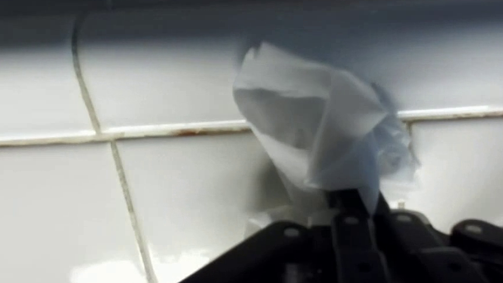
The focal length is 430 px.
Please, the length of the crumpled white wad? Somewhere around 7.0 centimetres.
the crumpled white wad broader than 3 centimetres Yes.
What is the Euclidean distance between the tiled counter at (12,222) and the crumpled white wad at (310,129)? Around 12.9 centimetres, point to point.
